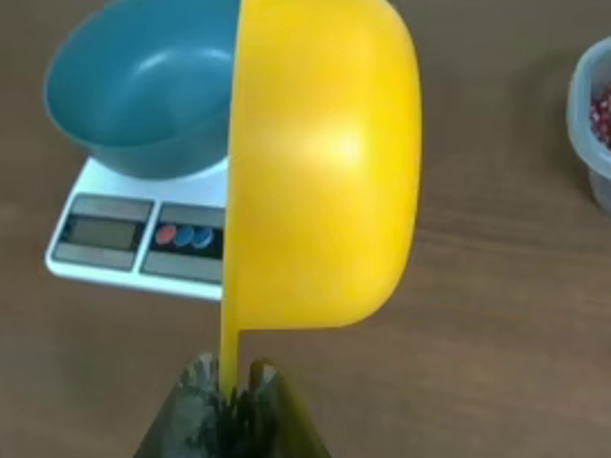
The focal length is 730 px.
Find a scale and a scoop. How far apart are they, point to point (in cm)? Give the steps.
Scale: at (140, 226), depth ≈ 52.8 cm
Scoop: at (325, 125), depth ≈ 10.3 cm
Difference in the image plane ≈ 11.2 cm
Depth difference = 52.8 − 10.3 = 42.5 cm
Distance = √(difference in the image plane² + depth difference²) = √(11.2² + 42.5²) = 44.0 cm
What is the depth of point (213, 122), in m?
0.466
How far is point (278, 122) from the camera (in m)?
0.102
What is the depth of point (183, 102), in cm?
57.6
